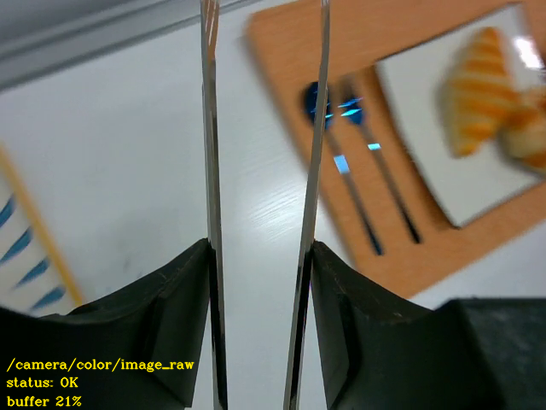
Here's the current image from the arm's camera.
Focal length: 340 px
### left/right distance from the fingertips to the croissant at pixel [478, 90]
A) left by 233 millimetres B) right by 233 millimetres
B

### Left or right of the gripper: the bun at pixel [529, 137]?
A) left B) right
B

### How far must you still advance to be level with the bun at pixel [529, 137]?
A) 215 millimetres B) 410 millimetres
A

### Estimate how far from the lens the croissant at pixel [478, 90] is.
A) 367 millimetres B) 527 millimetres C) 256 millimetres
A

